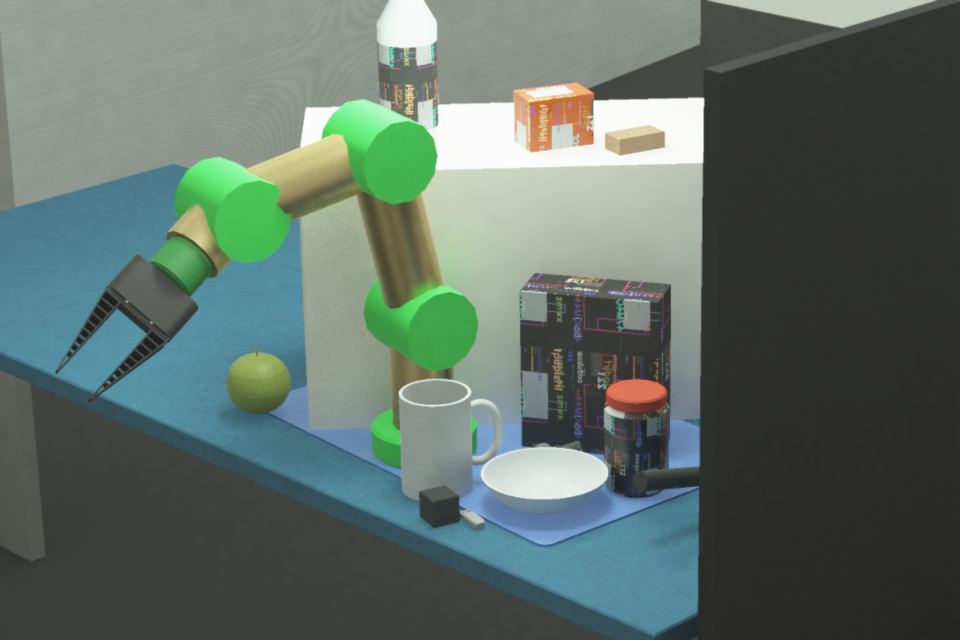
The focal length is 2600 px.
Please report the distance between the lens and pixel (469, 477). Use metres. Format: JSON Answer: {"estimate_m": 2.87}
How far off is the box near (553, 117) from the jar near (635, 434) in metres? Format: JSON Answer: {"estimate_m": 0.41}
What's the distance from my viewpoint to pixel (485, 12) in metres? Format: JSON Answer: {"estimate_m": 7.19}
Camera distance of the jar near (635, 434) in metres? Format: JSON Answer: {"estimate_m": 2.82}
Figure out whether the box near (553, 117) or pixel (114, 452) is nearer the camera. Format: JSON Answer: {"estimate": "box near (553, 117)"}
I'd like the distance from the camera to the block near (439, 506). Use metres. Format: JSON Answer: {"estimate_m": 2.79}
